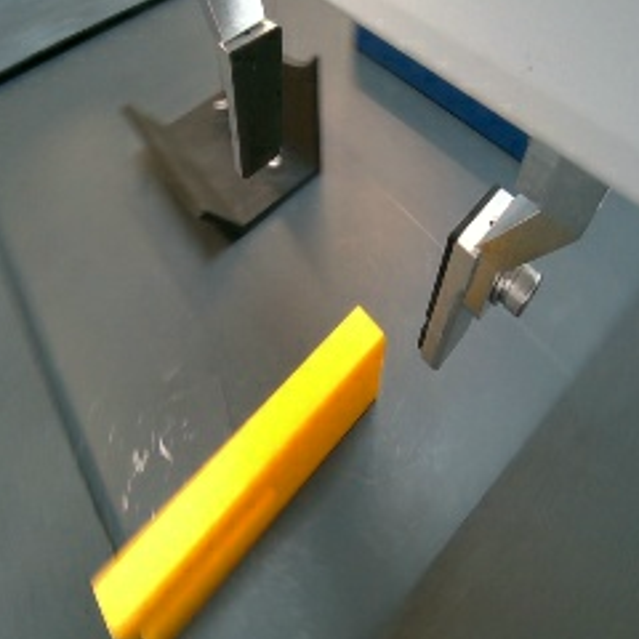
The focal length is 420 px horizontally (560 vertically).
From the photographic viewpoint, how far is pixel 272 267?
29.7 centimetres

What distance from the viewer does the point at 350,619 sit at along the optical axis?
0.663 feet

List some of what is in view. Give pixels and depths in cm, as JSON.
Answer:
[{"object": "fixture", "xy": [193, 163], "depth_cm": 33.1}]

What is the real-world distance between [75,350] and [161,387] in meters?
0.07

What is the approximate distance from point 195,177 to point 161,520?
0.20 metres

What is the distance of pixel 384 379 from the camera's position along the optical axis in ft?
0.84

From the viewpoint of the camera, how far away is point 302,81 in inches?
11.47

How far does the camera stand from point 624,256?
0.951ft

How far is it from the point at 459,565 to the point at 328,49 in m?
0.36

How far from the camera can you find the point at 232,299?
0.936 ft

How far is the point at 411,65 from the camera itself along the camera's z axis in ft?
1.21

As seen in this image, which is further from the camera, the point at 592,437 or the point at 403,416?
the point at 403,416

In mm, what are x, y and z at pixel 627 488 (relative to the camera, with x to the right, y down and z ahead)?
(128, 53, 175)

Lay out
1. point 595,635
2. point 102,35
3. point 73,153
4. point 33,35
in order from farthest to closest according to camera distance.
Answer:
1. point 102,35
2. point 33,35
3. point 73,153
4. point 595,635

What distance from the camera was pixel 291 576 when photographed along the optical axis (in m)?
0.21

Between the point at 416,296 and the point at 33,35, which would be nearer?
the point at 416,296

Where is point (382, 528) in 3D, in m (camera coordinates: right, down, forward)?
(0.033, 0.083, 0.220)

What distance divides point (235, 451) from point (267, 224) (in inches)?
6.36
